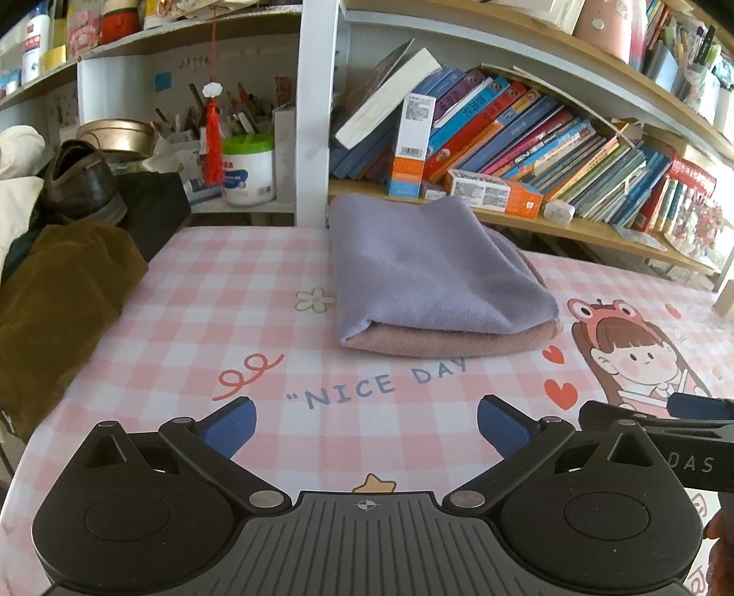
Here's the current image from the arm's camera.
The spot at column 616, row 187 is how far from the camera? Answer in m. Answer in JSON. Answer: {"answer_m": 0.465}
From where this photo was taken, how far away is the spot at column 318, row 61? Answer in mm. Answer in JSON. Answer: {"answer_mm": 300}
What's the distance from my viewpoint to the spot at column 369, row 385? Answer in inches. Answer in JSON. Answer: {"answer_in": 9.6}
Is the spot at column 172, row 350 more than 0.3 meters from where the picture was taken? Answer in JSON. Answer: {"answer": false}
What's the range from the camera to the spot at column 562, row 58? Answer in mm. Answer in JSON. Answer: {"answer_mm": 362}
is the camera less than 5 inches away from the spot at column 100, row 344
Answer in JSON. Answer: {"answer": false}
